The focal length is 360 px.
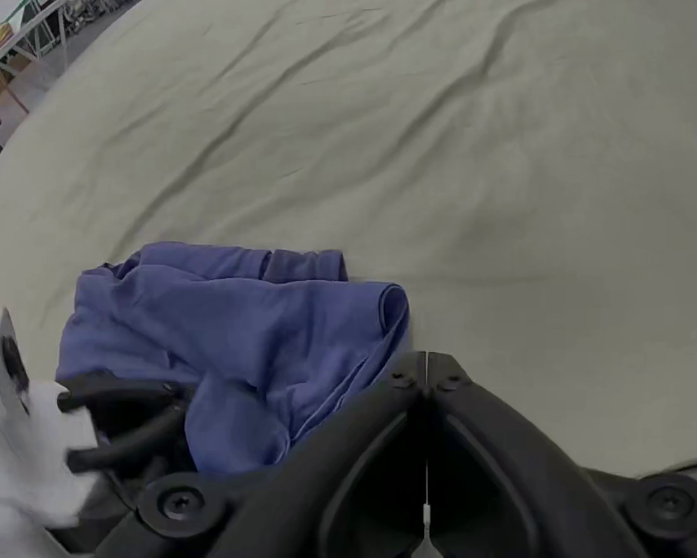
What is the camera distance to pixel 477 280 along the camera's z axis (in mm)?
235

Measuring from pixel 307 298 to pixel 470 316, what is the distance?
0.106 m

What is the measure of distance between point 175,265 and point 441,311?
0.213 metres

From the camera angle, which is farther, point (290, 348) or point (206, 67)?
point (206, 67)

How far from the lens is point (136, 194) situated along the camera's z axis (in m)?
0.374

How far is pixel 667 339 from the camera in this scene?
17.8 centimetres

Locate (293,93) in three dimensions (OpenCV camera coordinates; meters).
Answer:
(-0.073, -0.213, 0.382)

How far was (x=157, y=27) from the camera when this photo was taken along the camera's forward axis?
733mm

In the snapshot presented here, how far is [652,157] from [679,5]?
514 millimetres

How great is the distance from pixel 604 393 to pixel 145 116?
0.636 m

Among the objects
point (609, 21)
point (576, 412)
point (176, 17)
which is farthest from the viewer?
point (176, 17)

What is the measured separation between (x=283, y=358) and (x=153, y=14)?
1.244m

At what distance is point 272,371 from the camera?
241 millimetres

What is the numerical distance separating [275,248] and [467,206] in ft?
0.515

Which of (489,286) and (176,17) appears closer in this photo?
(489,286)

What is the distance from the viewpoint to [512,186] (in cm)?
25.6

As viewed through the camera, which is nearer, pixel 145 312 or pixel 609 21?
pixel 145 312

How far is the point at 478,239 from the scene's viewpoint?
0.246 meters

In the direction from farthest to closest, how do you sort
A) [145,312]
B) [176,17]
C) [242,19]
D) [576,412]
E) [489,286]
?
[176,17] → [242,19] → [145,312] → [489,286] → [576,412]

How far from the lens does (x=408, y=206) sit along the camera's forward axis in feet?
0.896

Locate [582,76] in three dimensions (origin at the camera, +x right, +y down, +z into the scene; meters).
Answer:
(0.256, -0.220, 0.290)

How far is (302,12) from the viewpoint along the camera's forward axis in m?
0.509

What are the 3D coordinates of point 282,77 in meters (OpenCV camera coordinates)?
(-0.095, -0.251, 0.407)
